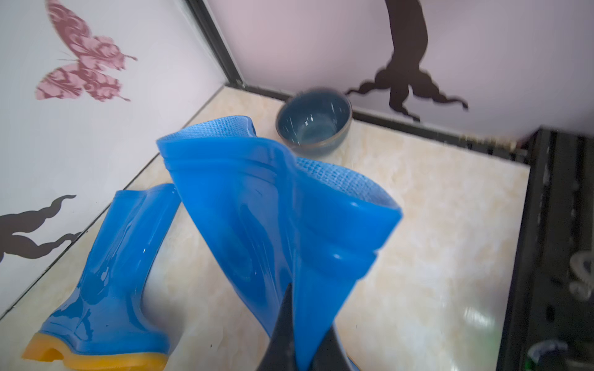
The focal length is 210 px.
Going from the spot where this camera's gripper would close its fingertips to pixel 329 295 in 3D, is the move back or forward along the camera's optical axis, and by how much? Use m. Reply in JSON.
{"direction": "back", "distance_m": 0.030}

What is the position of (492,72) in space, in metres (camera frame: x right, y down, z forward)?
(0.296, -0.153, 0.315)

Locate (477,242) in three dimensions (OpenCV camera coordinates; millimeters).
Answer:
(236, 78, 273)

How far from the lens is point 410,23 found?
326 millimetres

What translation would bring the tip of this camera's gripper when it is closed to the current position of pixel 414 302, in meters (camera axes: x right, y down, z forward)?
(0.144, 0.094, 0.163)

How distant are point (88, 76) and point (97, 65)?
28 mm

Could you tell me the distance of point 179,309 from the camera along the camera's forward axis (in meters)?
0.33

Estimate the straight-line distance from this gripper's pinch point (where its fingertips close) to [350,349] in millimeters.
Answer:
222

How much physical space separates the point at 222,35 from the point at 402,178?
2.025 feet

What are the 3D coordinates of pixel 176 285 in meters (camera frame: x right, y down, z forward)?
(-0.205, 0.167, 0.348)

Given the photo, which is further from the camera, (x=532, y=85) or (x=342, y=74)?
(x=342, y=74)

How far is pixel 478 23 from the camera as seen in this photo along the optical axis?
0.925 feet

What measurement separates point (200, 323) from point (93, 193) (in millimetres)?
422

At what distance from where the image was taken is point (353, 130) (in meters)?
0.41

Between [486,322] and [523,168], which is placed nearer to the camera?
[486,322]

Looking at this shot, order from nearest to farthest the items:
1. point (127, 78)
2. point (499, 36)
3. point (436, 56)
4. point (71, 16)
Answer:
point (499, 36) → point (436, 56) → point (71, 16) → point (127, 78)

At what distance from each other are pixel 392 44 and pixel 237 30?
41.4cm

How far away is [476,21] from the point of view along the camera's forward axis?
0.925 ft

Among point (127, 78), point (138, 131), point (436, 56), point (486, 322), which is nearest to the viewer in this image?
point (486, 322)

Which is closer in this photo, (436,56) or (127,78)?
(436,56)

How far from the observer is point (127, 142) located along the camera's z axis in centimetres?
51.5

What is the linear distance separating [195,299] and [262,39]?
1.834ft

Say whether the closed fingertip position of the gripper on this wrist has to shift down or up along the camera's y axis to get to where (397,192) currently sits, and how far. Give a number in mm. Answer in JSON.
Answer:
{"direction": "up", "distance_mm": 31}

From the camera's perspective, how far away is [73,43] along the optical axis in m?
0.41

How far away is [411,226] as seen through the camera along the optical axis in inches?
11.90

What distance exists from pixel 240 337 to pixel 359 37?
50.5cm

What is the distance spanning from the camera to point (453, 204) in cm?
30.4
